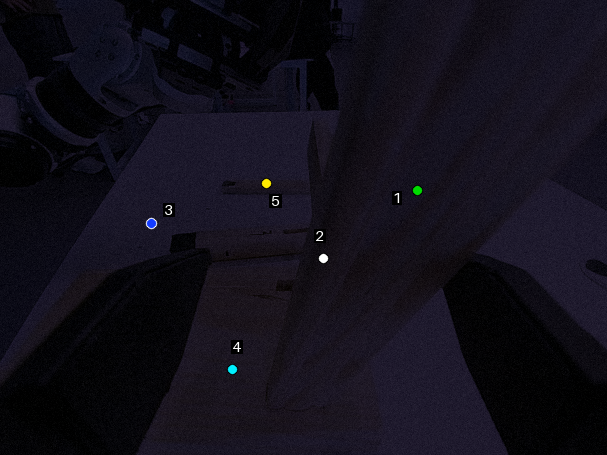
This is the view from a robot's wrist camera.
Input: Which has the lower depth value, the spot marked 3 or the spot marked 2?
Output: The spot marked 2.
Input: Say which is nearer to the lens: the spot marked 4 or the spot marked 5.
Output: The spot marked 4.
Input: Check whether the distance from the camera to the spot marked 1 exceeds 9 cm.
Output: No.
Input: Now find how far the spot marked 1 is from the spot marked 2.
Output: About 2.5 cm.
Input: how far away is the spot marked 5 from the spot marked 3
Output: About 17.5 cm.
